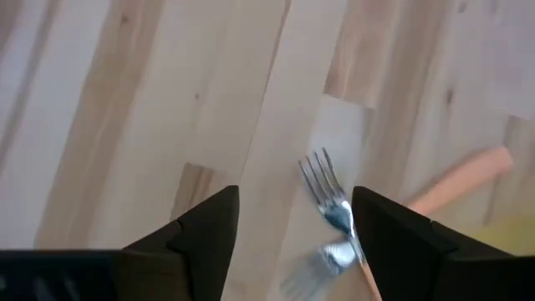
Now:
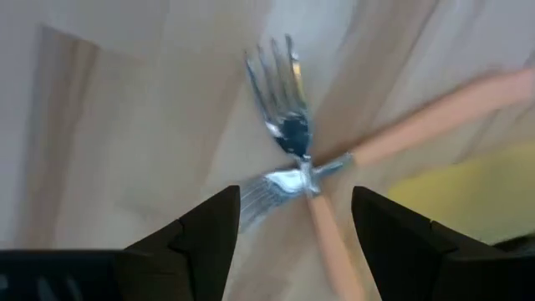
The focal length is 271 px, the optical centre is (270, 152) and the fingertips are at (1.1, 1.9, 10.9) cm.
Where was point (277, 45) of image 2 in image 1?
[318, 155]
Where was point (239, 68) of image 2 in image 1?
[295, 173]
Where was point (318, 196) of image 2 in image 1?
[364, 261]
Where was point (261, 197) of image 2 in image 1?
[318, 267]
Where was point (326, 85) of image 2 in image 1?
[355, 175]
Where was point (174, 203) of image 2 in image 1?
[254, 279]
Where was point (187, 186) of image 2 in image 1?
[264, 263]
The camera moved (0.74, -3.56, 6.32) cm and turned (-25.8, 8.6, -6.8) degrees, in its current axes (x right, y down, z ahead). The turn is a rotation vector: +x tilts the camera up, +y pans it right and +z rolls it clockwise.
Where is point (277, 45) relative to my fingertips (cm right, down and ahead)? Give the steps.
Match in image 1: (318, 155)
Lens distortion: small
Corrected for the turn = (318, 155) rotated by (25.8, -8.6, 6.8) degrees = (286, 30)
Shift in y = 30 - 45 = -15 px
Pixels from centre = 30 - 152 = -122 px
Depth = (focal length * move down - pixels from centre * move ahead) / shift = (271 * (-3.56) - (-122) * 6.32) / (-15) = (-964.76 - (-771.04)) / (-15) = -193.72 / (-15) = 12.9 cm
Right of the camera = (x - centre x) * depth / focal length = (277 - 270) * 12.9 / 271 = 0.3 cm
Down from the camera = (y - centre y) * depth / focal length = (45 - 152) * 12.9 / 271 = -5.1 cm
From the fingertips = (right, down, depth) - fingertips = (0.3, -5.1, 12.9) - (1.1, 1.9, 10.9) = (-0.8, -7.0, 2.0) cm
Between the fingers? no
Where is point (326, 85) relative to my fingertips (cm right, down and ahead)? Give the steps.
Match in image 1: (355, 175)
Lens distortion: small
Corrected for the turn = (355, 175) rotated by (25.8, -8.6, 6.8) degrees = (319, 58)
Shift in y = 58 - 85 = -27 px
Pixels from centre = 58 - 152 = -94 px
Depth = (focal length * move down - pixels from centre * move ahead) / shift = (271 * (-3.56) - (-94) * 6.32) / (-27) = (-964.76 - (-594.08)) / (-27) = -370.68 / (-27) = 13.7 cm
Right of the camera = (x - centre x) * depth / focal length = (326 - 270) * 13.7 / 271 = 2.8 cm
Down from the camera = (y - centre y) * depth / focal length = (85 - 152) * 13.7 / 271 = -3.4 cm
From the fingertips = (right, down, depth) - fingertips = (2.8, -3.4, 13.7) - (1.1, 1.9, 10.9) = (1.7, -5.3, 2.8) cm
Between the fingers? no
